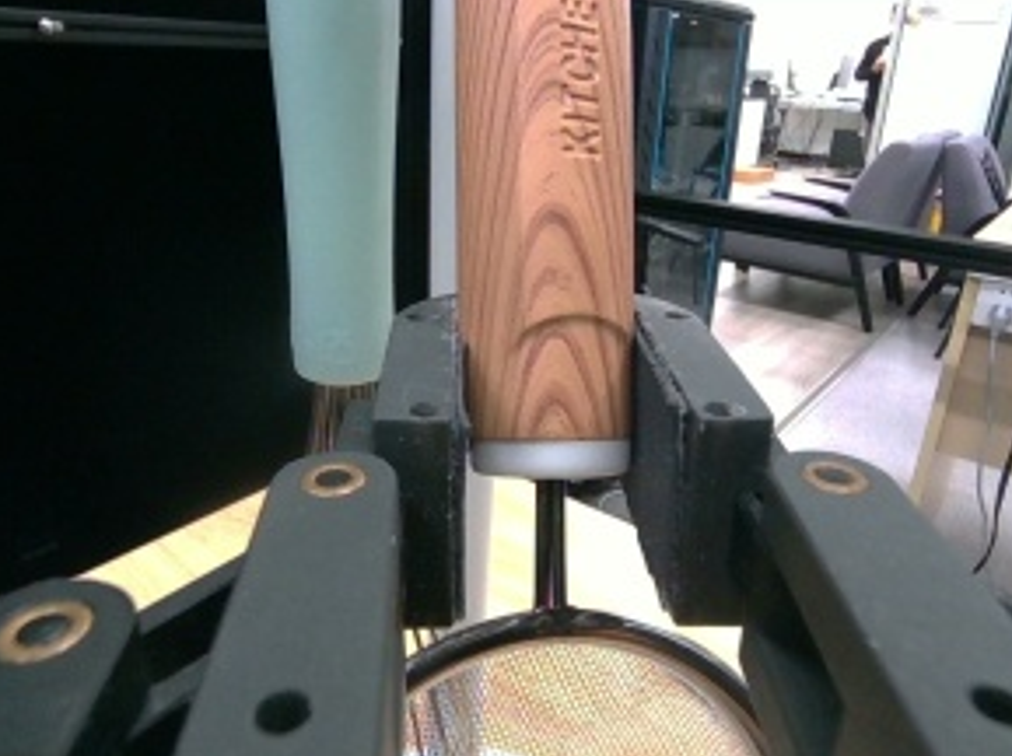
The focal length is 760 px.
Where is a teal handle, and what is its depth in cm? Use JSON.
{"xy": [334, 148], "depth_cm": 14.5}
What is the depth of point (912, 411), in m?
2.30
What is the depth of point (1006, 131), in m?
3.87
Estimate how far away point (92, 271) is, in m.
1.16
